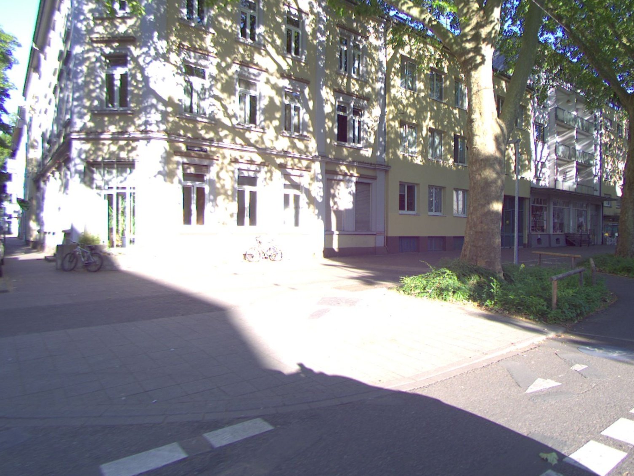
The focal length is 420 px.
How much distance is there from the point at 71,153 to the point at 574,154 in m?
38.7

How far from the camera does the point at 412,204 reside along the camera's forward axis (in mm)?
24832

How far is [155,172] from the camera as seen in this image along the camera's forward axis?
621 inches

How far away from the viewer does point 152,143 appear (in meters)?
15.7

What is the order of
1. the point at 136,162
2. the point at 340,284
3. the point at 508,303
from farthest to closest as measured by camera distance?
the point at 136,162 → the point at 340,284 → the point at 508,303

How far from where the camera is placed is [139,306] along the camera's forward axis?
8.11 m

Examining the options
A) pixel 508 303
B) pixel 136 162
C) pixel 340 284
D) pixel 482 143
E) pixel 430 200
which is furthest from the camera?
pixel 430 200

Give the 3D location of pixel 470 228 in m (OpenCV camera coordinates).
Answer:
(3.90, -0.23, 10.35)

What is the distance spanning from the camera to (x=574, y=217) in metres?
37.3

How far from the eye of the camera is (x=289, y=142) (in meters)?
19.2

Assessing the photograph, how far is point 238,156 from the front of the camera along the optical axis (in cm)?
1777

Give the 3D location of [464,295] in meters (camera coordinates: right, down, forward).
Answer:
(3.20, 1.21, 8.85)

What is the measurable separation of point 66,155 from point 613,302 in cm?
1899

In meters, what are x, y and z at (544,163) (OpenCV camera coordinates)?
(19.59, -6.16, 34.54)

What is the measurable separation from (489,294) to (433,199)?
17.7 meters

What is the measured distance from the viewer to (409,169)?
23.8 m

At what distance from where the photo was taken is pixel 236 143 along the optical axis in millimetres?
17486

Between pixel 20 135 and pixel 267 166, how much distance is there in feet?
144

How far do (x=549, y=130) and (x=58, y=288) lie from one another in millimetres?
36990

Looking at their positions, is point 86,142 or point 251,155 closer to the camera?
point 86,142

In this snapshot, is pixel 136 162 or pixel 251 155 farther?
pixel 251 155

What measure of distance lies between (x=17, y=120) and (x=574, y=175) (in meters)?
54.1

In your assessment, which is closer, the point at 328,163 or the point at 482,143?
the point at 482,143
